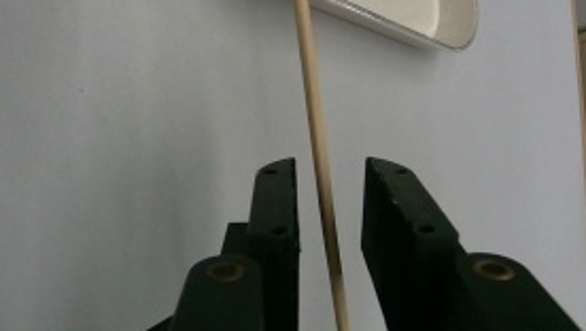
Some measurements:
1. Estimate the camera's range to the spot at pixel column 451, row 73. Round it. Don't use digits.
twenty-four centimetres
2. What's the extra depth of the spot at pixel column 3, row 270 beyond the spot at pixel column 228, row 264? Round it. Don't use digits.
three centimetres
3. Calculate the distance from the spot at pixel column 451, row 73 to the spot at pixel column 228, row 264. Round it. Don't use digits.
twenty centimetres
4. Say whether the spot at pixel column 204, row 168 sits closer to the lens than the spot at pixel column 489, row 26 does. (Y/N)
Y
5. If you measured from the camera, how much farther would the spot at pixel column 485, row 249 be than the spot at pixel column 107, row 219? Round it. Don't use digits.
thirteen centimetres
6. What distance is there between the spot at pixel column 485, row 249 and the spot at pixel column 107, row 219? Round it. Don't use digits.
twenty centimetres
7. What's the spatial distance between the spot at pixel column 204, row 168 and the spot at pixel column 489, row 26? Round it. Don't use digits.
twenty-two centimetres
